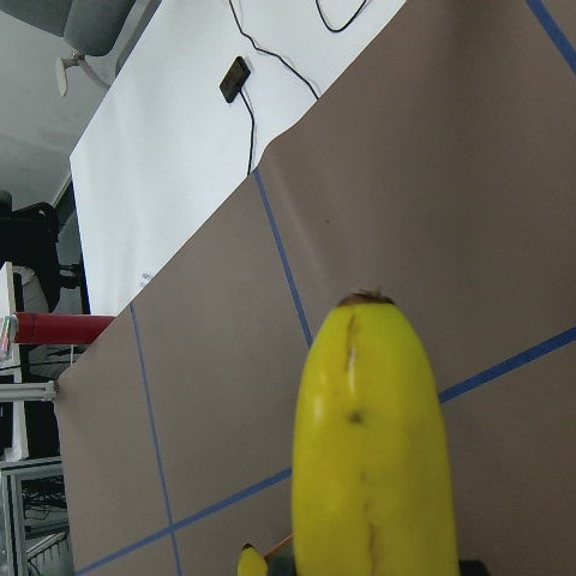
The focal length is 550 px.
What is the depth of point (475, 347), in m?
0.52
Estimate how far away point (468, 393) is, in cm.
52.2
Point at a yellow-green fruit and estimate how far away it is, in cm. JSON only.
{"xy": [372, 509], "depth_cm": 13.2}
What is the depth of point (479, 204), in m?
0.53
